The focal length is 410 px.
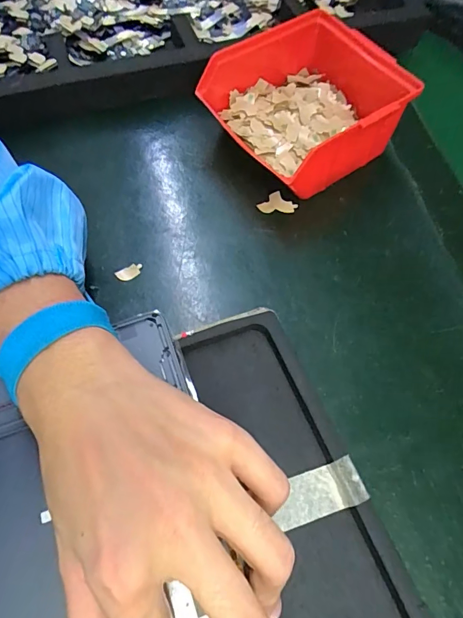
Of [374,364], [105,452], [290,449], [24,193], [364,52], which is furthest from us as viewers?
[364,52]

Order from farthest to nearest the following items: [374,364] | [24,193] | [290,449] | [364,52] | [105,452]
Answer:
1. [364,52]
2. [374,364]
3. [290,449]
4. [24,193]
5. [105,452]

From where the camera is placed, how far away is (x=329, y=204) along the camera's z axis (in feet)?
1.117

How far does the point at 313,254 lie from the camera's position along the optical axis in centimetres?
31.5

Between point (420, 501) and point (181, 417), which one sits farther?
point (420, 501)

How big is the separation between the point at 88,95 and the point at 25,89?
0.053m

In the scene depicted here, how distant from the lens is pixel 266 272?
30.8cm

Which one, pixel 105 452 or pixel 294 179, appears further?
pixel 294 179

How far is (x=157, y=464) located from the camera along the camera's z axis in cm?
16.6

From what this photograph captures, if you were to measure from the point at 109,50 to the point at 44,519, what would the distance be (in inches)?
15.36

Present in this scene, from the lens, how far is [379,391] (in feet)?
0.905

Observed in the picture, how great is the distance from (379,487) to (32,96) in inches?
15.75

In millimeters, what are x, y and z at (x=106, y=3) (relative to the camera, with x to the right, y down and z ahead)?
(-124, -302, 404)

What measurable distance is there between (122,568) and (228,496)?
0.153 ft

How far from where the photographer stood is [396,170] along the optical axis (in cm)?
35.3

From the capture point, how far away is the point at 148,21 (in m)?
0.403

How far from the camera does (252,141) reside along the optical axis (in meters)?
0.333

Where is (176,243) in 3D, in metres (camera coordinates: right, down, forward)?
(-0.042, -0.051, 0.314)

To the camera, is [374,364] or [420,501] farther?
[374,364]

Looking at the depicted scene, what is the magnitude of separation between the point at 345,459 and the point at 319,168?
20.1 centimetres

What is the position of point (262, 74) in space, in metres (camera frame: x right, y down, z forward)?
(0.028, -0.209, 0.365)

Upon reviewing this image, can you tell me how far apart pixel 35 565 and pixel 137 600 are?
9.5 centimetres

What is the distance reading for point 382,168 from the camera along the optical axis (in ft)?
1.174
